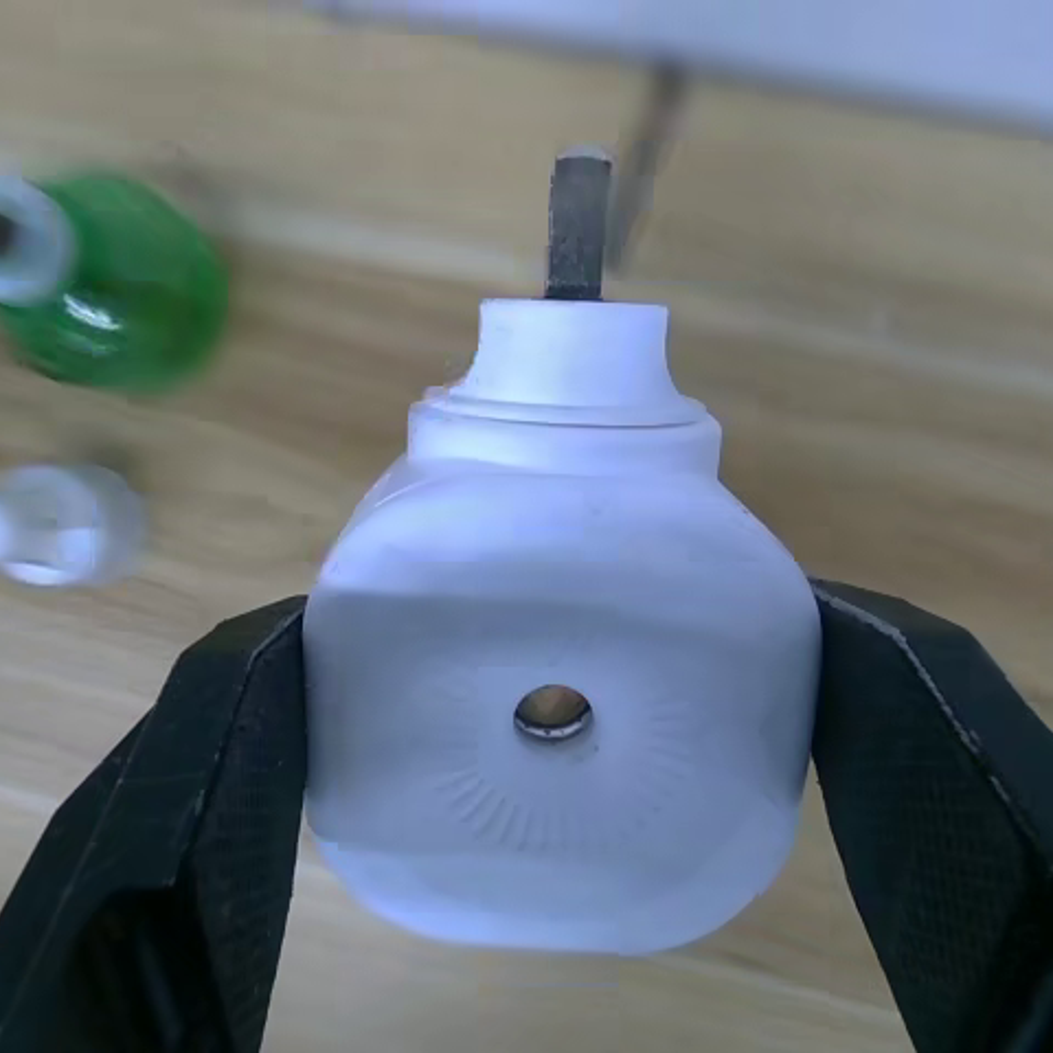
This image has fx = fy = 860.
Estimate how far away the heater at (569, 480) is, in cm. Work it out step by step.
Real size: about 9.0 cm
Edges: (544, 949), (588, 149)
Size in pixels = sqrt((588 - 544)^2 + (949 - 149)^2) = 801 px
Distance from the camera = focal length * real size / size in pixels = 860 * 9.0 / 801 = 9.7 cm
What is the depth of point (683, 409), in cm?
9.3
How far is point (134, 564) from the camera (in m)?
0.20
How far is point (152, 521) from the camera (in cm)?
20.3
